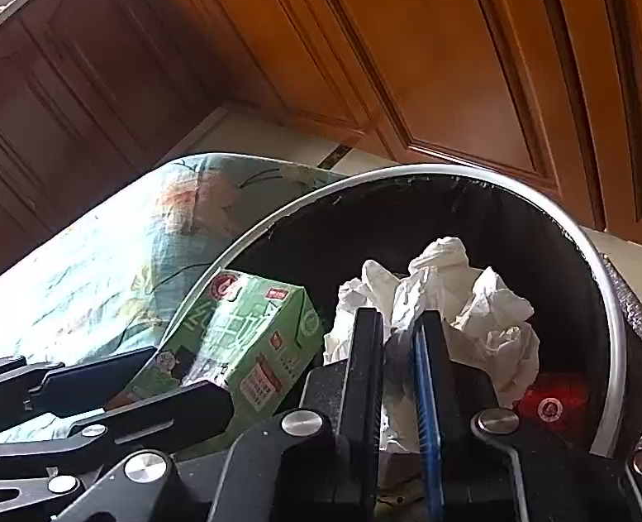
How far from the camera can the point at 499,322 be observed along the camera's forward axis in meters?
0.151

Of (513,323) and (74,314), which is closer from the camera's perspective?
(513,323)

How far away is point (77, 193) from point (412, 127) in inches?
46.85

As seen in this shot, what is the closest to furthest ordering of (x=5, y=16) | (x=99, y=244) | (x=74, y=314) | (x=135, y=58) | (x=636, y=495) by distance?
(x=636, y=495), (x=74, y=314), (x=99, y=244), (x=5, y=16), (x=135, y=58)

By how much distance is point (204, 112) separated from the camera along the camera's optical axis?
5.408 ft

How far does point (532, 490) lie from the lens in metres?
0.062

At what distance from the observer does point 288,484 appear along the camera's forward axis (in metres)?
0.072

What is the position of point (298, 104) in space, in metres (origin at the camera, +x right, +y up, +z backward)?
(-0.057, 0.361, -1.156)

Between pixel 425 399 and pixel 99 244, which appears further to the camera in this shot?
pixel 99 244

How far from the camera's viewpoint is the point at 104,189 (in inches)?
62.57

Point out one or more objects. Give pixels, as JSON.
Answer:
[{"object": "crumpled white paper wad", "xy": [463, 294]}]

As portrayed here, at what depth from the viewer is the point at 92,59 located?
139.5 cm

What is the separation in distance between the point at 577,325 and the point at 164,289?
25.4 cm

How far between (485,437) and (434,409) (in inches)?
0.48

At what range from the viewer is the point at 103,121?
1497 millimetres

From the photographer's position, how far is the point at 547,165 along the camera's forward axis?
0.656 m

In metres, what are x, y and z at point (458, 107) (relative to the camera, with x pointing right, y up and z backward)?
(0.200, 0.223, -0.706)

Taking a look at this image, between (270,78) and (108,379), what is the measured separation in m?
1.091
